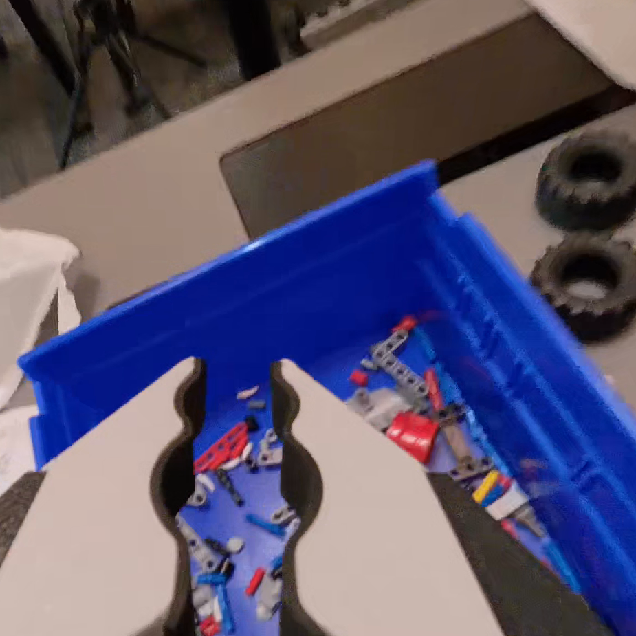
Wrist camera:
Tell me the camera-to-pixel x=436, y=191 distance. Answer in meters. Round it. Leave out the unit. 0.27
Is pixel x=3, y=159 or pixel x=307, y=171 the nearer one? pixel x=307, y=171
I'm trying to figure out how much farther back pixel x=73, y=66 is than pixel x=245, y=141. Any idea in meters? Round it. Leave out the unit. 1.44
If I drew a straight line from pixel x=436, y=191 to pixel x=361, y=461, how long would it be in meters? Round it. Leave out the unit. 0.20
